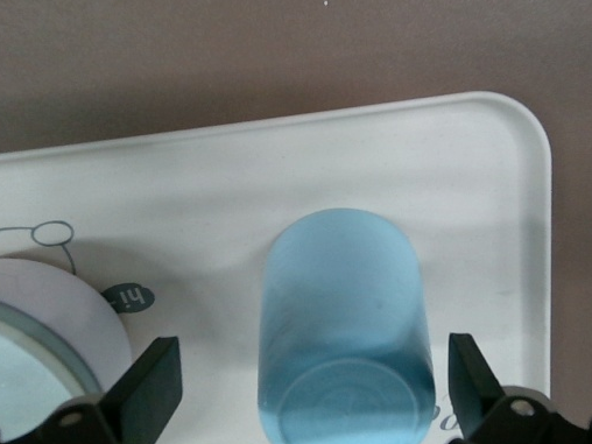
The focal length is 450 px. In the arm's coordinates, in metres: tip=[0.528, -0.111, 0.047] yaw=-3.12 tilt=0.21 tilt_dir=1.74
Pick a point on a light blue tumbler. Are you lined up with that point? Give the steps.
Light blue tumbler: at (342, 337)
Where the gripper would land: (316, 343)
Error right in the picture ~ 0.009 m
Error up in the picture ~ 0.023 m
Picture right, in the arm's axes = (cos(yaw), sin(yaw)) = (cos(-3.12), sin(-3.12)) = (-1.000, -0.022)
Picture up, in the arm's axes = (-sin(yaw), cos(yaw)) = (0.022, -1.000)
Move = error right * picture right + error up * picture up = 0.009 * (-1.000, -0.022) + 0.023 * (0.022, -1.000) = (-0.008, -0.023) m
New position = tip + move = (0.528, -0.111) + (-0.008, -0.023) = (0.520, -0.134) m
Distance to move = sqrt((-0.008)**2 + (-0.023)**2) = 0.024 m
Lined up (within 0.02 m)? 0.024 >= 0.02, so no
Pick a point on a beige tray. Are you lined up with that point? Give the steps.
Beige tray: at (435, 150)
Where the gripper would land: (316, 343)
Error right in the picture ~ 0.053 m
Error up in the picture ~ 0.057 m
Picture right, in the arm's axes = (cos(yaw), sin(yaw)) = (cos(-3.12), sin(-3.12)) = (-1.000, -0.022)
Picture up, in the arm's axes = (-sin(yaw), cos(yaw)) = (0.022, -1.000)
Move = error right * picture right + error up * picture up = 0.053 * (-1.000, -0.022) + 0.057 * (0.022, -1.000) = (-0.052, -0.058) m
New position = tip + move = (0.528, -0.111) + (-0.052, -0.058) = (0.476, -0.169) m
Distance to move = sqrt((-0.052)**2 + (-0.058)**2) = 0.078 m
Lined up (within 0.02 m)? 0.078 >= 0.02, so no
